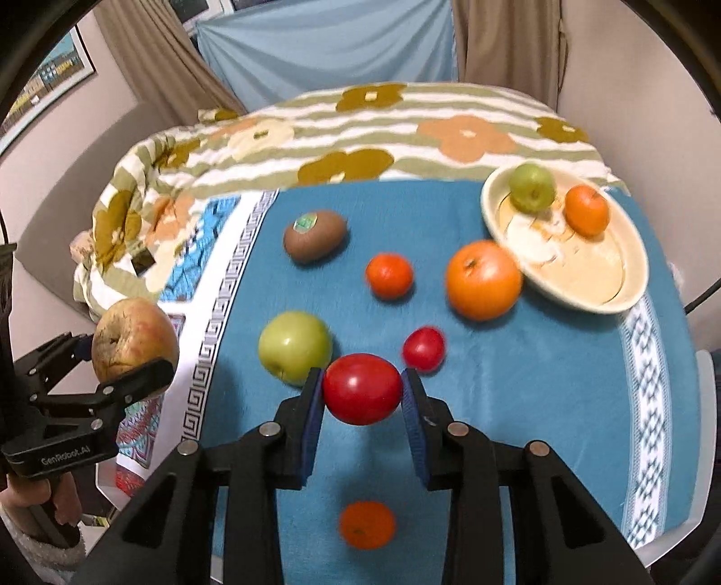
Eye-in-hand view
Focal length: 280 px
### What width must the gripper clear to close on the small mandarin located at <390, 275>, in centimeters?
3.8 centimeters.

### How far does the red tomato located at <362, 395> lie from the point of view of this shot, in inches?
4.1 inches.

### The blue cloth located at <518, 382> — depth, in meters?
0.181 meters.

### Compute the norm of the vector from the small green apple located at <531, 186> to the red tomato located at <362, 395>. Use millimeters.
256 millimeters.

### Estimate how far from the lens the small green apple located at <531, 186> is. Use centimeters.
21.7 centimeters.

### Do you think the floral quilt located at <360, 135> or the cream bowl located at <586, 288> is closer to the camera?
The cream bowl.

